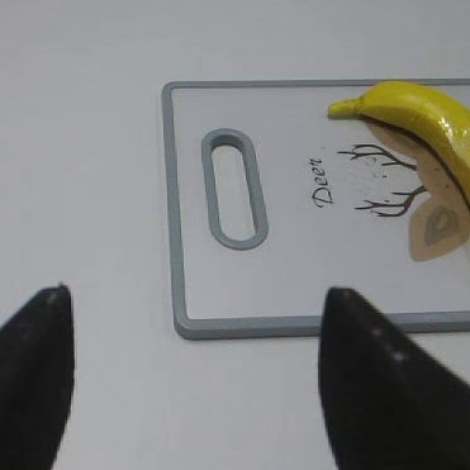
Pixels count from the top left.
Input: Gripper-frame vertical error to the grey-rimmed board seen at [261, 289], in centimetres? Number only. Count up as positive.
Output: -13.8
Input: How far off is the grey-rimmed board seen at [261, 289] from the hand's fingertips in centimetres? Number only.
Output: 28.5
